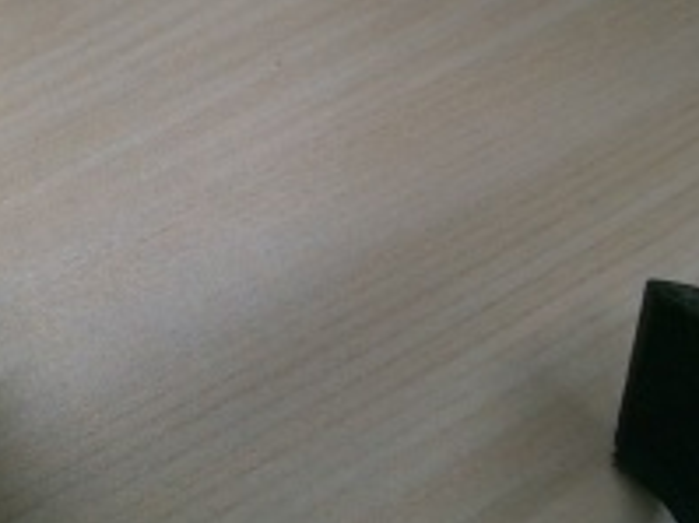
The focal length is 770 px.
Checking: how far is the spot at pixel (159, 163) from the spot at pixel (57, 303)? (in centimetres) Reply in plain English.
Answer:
Around 2.8 cm, point to point.
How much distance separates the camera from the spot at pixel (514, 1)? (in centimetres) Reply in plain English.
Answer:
Maybe 14.3 cm.
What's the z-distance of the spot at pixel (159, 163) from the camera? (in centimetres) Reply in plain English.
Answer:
11.8 cm from the camera.
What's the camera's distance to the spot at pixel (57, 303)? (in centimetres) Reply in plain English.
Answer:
Its depth is about 10.5 cm.
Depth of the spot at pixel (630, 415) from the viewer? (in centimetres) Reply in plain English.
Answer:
Depth: 9.3 cm.
